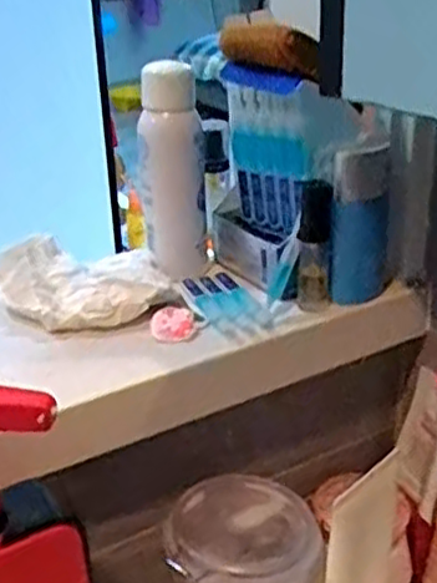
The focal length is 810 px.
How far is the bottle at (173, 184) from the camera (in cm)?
54.8
